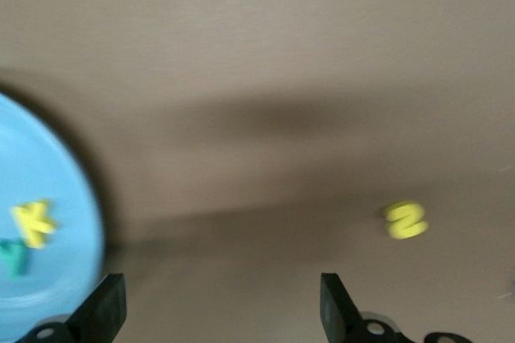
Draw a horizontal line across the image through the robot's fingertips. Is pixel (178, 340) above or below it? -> Below.
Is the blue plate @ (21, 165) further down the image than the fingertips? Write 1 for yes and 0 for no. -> 0.
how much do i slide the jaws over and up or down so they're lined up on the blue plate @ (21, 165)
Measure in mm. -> 143 mm to the left, 50 mm up.
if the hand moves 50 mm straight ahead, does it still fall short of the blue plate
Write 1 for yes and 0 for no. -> 1
